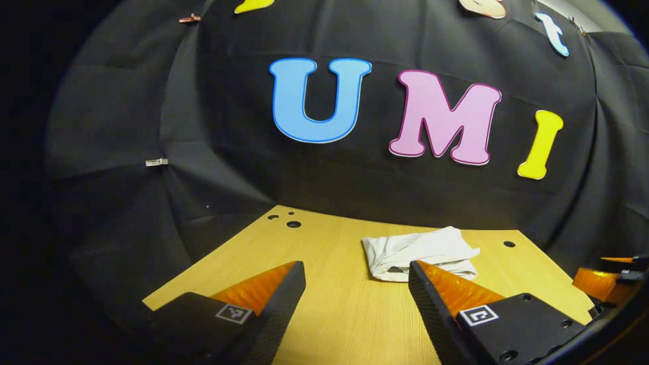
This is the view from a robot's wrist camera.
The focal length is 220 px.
Looking at this photo, what's the depth of point (370, 87)?
~56.7 cm

Between point (486, 133) and point (333, 133), how far is it?
~50.2 cm

Which object lies further away from the lens, point (380, 330) or point (475, 268)?
Point (475, 268)

Is point (486, 133) in excess of 87 cm from the lens?
Nope

